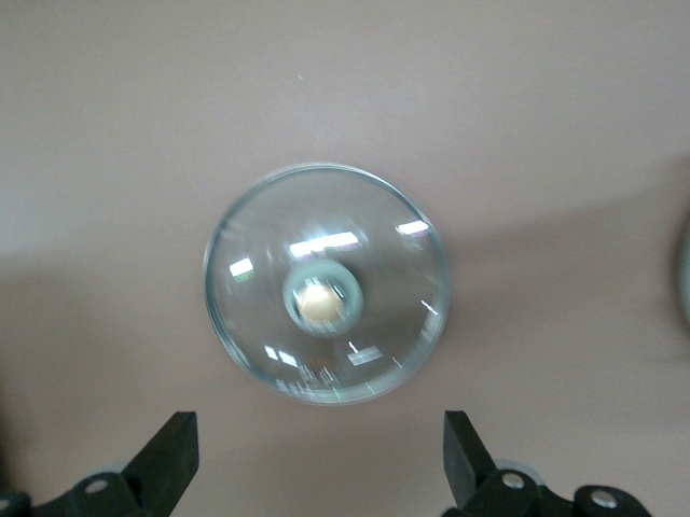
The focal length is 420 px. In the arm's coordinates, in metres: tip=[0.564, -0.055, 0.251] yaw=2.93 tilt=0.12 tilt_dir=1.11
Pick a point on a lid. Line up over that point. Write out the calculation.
Lid: pixel (326, 282)
Spot straight below the gripper: (344, 277)
Error right in the image ~ -0.017 m
Error up in the image ~ -0.003 m
Image right, in the arm's axes = (cos(yaw), sin(yaw)) = (cos(2.93), sin(2.93)) = (-0.978, 0.210)
Image up, in the arm's axes = (-sin(yaw), cos(yaw)) = (-0.210, -0.978)
Move = error right * image right + error up * image up = -0.017 * (-0.978, 0.210) + (-0.003) * (-0.210, -0.978) = (0.017, -0.001) m
Goal = tip + move = (0.564, -0.055) + (0.017, -0.001) = (0.581, -0.056) m
Distance to move = sqrt(0.017**2 + (-0.001)**2) = 0.017 m
Lined up already (within 0.02 m)? 0.017 < 0.02, so yes
